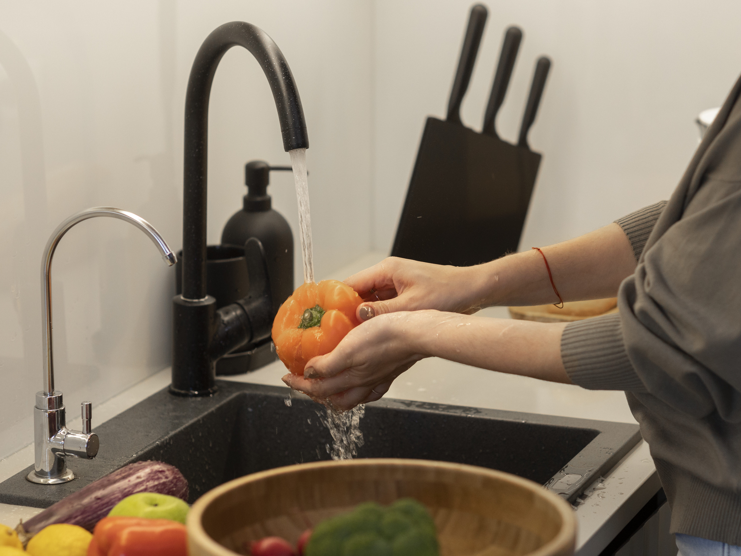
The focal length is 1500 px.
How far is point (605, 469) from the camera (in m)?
1.33
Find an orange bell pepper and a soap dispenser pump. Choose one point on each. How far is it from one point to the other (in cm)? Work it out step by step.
Orange bell pepper: pixel (314, 321), depth ≈ 132.2 cm
Soap dispenser pump: pixel (264, 229), depth ≈ 162.5 cm
Gap in the image plane ≈ 11.8 cm
Depth gap = 162.5 - 132.2 = 30.3 cm
Distance = √(gap in the image plane² + depth gap²) = √(11.8² + 30.3²) = 32.5 cm
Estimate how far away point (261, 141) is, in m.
1.79
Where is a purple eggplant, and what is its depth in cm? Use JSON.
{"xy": [108, 495], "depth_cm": 115.0}
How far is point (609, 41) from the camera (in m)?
2.03
